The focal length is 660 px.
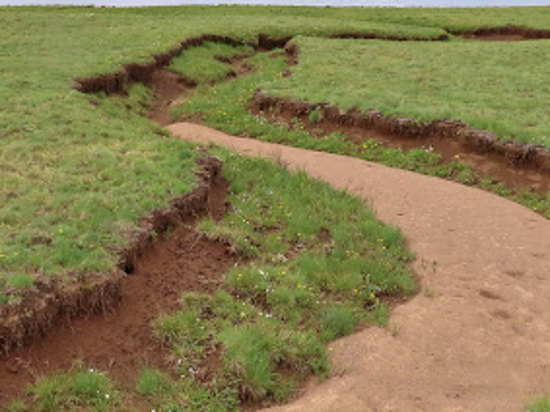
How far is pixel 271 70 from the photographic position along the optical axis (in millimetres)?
31437

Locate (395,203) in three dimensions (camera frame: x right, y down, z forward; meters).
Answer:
(3.16, -0.09, 17.95)

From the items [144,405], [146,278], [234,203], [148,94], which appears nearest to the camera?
[144,405]

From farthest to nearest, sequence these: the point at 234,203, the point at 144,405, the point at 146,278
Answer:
the point at 234,203, the point at 146,278, the point at 144,405

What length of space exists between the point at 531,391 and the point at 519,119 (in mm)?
13208

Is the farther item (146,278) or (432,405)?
(146,278)

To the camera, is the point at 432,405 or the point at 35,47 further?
the point at 35,47

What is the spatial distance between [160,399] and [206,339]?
1.65 m

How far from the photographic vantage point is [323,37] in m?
37.3

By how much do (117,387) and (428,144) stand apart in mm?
14914

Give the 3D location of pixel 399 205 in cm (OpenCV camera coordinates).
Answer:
(324, -4, 1785)

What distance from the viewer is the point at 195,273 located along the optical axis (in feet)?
43.8

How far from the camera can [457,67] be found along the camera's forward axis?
29.6 m

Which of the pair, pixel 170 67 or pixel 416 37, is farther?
pixel 416 37

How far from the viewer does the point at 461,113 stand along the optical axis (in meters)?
22.6

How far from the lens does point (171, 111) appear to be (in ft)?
86.2

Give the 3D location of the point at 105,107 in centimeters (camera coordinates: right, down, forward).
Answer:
(-601, -349, 2311)

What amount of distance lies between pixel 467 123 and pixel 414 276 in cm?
907

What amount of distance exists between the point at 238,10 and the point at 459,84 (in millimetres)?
25291

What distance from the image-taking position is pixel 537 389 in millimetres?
10749

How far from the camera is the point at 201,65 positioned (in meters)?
31.5

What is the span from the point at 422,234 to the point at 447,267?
1625 mm

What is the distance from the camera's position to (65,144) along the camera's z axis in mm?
17290
